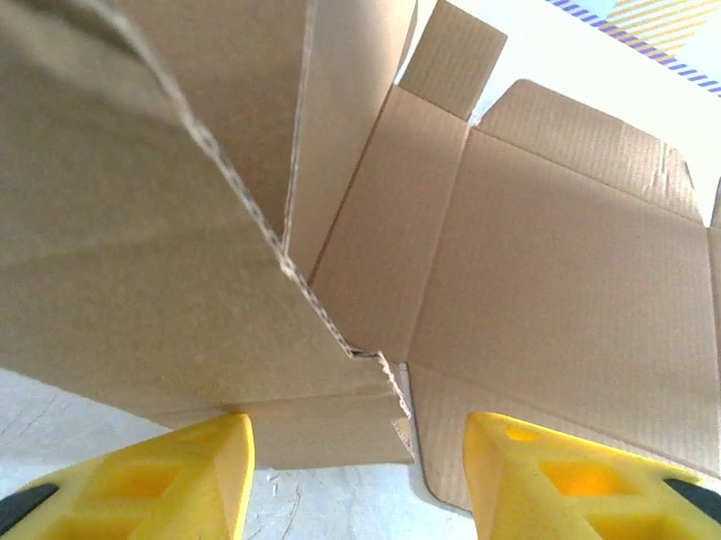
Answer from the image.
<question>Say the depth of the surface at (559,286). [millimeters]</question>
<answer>233 mm</answer>
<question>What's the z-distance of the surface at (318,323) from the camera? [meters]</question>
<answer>0.063 m</answer>
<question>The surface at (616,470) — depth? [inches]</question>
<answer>2.6 in</answer>
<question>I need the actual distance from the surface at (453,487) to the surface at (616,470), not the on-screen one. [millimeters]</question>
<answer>108 mm</answer>
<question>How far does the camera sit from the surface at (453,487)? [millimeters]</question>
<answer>163 mm</answer>
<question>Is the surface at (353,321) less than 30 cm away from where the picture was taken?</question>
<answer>Yes</answer>
